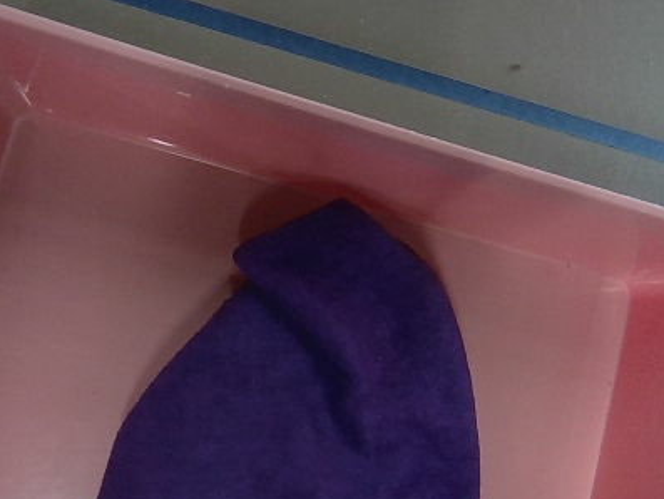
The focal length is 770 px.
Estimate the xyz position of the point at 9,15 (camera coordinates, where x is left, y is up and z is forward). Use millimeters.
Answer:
(101, 73, 240)

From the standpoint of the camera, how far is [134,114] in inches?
12.32

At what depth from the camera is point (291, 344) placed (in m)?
0.329

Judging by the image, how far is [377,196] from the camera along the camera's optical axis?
34.4cm

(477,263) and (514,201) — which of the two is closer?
(514,201)

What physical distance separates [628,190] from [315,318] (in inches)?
7.06

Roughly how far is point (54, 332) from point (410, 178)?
0.165 metres

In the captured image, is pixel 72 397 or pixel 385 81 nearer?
pixel 72 397

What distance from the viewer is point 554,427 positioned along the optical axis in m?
0.374

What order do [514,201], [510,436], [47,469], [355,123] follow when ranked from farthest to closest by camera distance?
[510,436]
[47,469]
[514,201]
[355,123]

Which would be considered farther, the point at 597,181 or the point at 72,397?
the point at 597,181

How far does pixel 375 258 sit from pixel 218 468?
0.110 meters

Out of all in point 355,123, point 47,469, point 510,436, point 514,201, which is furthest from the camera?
point 510,436

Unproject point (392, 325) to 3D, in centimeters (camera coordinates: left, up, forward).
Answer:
(-2.6, -3.3, 33.8)

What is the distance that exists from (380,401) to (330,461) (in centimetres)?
3.3

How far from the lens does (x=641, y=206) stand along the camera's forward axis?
0.913 feet

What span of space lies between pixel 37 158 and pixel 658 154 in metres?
0.301

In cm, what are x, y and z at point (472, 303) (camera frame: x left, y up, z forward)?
(-6.7, -2.6, 37.0)

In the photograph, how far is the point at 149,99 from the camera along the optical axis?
287 mm

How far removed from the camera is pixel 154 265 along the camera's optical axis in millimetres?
341

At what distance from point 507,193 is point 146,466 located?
0.180 meters

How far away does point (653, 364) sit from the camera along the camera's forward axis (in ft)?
1.182

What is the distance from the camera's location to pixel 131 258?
339 millimetres
